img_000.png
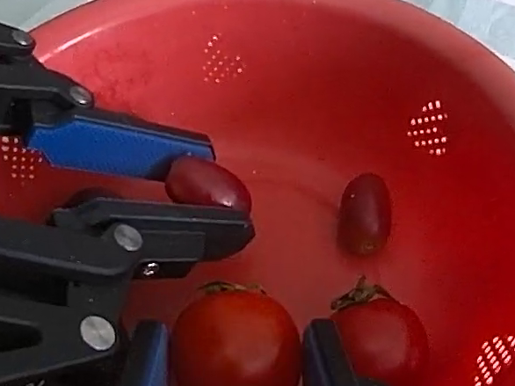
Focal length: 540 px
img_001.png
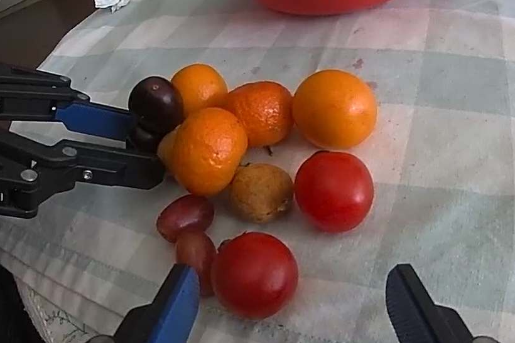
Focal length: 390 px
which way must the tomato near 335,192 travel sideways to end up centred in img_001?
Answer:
left
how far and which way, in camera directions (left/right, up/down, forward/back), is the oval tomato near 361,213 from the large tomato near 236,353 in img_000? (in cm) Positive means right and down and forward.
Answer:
(4.1, -3.0, 5.7)
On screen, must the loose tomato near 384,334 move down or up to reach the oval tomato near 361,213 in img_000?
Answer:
up
